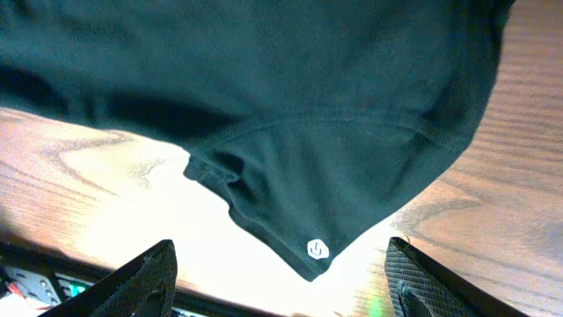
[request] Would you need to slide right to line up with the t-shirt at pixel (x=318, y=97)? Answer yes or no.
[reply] yes
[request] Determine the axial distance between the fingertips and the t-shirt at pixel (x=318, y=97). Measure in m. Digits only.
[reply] 0.114
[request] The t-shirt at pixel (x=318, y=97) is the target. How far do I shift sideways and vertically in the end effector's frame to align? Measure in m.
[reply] right 0.025, up 0.029
